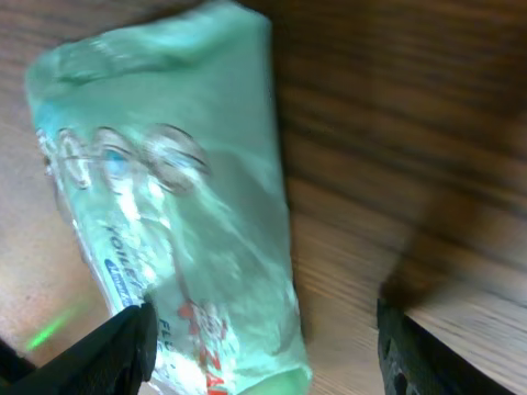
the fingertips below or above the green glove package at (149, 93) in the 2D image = below
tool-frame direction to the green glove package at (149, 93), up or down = up
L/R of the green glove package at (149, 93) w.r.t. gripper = left
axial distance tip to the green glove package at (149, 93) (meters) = 0.006
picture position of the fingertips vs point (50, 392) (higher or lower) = higher
